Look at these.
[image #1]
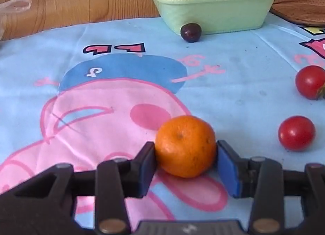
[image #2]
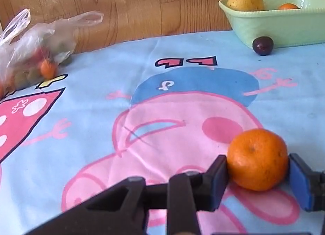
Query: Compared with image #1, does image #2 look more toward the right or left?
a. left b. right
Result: a
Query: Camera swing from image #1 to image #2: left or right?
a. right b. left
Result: b
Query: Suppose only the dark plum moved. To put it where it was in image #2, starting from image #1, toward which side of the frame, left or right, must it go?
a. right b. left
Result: a
